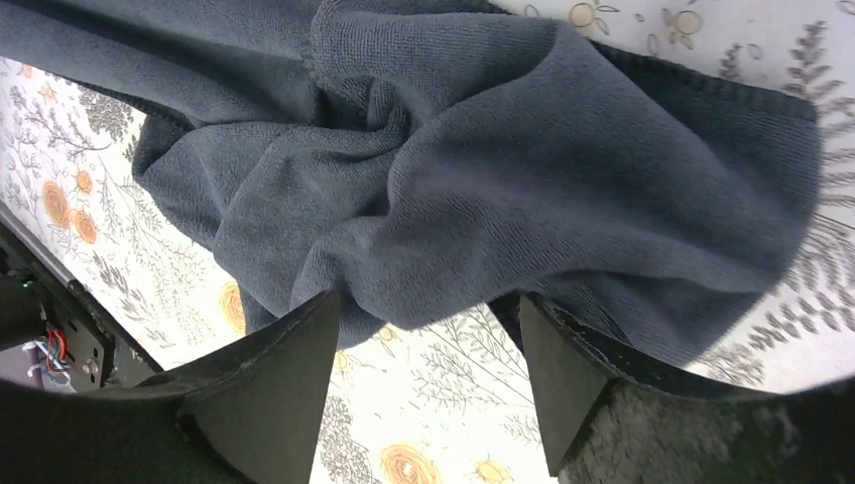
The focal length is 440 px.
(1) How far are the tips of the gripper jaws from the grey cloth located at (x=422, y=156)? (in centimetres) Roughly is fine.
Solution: 5 cm
